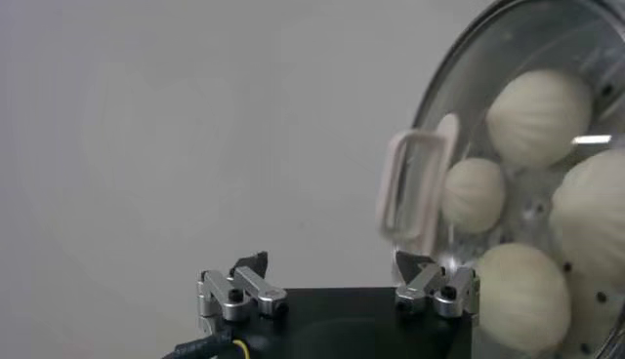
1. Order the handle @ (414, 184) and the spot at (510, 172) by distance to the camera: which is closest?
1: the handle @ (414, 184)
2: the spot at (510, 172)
2
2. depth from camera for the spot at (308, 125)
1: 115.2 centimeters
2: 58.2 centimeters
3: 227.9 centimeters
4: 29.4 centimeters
2
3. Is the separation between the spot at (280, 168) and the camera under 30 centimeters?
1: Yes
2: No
2
